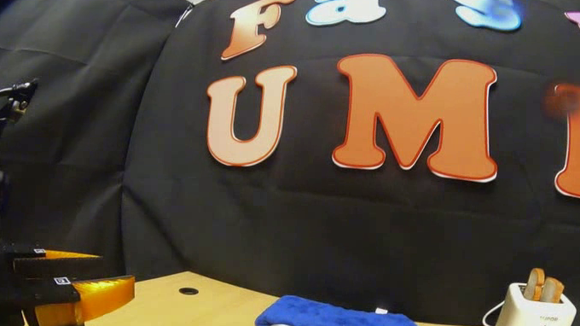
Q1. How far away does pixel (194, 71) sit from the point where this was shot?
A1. 74.4 centimetres.

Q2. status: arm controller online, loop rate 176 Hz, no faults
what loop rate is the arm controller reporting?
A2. The arm controller is reporting a loop rate of 176 Hz.

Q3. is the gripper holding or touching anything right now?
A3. No, nothing visible

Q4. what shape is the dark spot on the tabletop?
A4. It's a small oval.

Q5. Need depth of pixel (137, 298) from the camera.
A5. Approximately 41.7 centimetres.

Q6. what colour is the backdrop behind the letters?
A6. Black

